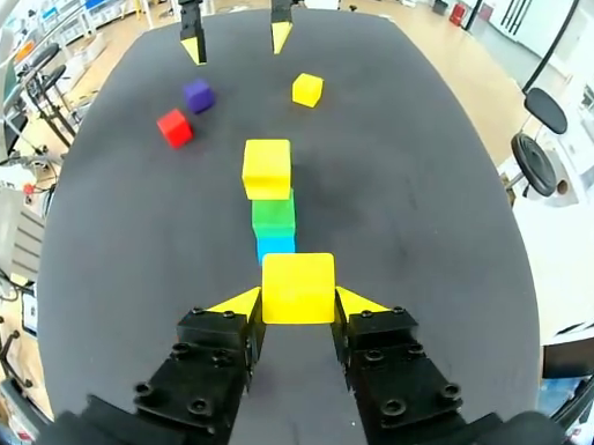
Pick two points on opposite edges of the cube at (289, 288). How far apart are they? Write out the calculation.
Physical size ≈ 3.2 cm
Opposite edges: (261, 288), (335, 288)
Size in the image = 335 − 261 = 74 px
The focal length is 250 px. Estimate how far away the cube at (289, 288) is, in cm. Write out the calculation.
Distance = focal length × physical size ÷ size in the image = 250 × 3.2 ÷ 74 = 10.8 cm
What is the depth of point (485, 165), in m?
0.293
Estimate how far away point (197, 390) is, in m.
0.044
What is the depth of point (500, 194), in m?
0.274
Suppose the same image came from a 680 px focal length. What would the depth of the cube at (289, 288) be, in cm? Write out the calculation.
Distance = focal length × physical size ÷ size in the image = 680 × 3.2 ÷ 74 = 29.4 cm
